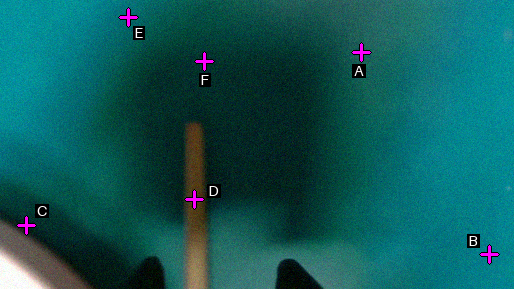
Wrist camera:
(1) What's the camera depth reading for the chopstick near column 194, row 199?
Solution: approximately 10.4 cm
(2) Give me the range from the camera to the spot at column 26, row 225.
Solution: approximately 11.0 cm
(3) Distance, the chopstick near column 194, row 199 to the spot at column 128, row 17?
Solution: approximately 5.0 cm
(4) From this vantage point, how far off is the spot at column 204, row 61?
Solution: approximately 9.9 cm
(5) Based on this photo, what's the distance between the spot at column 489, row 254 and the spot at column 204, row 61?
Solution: approximately 8.9 cm
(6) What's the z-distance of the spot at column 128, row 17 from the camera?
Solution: approximately 9.7 cm
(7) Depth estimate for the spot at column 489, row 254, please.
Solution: approximately 10.8 cm
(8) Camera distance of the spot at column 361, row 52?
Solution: approximately 9.8 cm
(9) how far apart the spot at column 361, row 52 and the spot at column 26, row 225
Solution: approximately 10.5 cm
